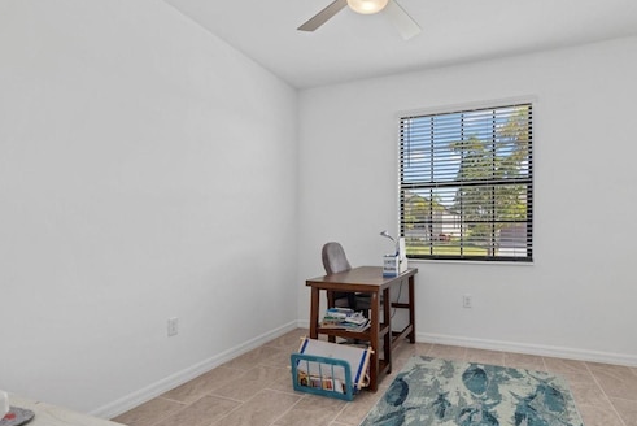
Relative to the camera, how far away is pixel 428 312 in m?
3.45

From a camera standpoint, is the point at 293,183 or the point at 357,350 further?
the point at 293,183

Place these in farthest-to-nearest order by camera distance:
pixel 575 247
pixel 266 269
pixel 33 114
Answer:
pixel 266 269 > pixel 575 247 > pixel 33 114

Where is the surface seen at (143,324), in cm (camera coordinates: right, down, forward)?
(-110, 72, 248)

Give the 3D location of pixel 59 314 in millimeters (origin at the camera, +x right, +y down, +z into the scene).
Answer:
(-1327, 534, 2056)

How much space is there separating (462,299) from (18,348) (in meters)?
3.09

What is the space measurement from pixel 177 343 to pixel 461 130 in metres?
2.97

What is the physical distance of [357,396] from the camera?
7.82 ft

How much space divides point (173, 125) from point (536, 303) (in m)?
3.22

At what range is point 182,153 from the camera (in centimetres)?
281

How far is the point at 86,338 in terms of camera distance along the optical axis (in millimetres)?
2171

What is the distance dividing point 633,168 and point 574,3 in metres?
1.35

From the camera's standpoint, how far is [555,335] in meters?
2.93

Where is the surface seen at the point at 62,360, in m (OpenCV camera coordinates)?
(-1.32, 0.78, 2.07)

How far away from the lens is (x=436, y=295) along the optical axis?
11.2ft

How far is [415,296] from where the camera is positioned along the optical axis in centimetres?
351

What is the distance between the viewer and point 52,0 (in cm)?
211

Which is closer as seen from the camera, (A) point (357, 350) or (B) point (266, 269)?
(A) point (357, 350)

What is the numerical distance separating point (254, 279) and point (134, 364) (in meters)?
1.25

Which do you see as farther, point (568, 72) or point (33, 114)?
point (568, 72)

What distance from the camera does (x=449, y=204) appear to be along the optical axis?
11.3 feet

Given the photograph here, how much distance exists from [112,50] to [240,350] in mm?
2384

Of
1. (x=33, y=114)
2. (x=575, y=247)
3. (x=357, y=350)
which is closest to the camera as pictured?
(x=33, y=114)
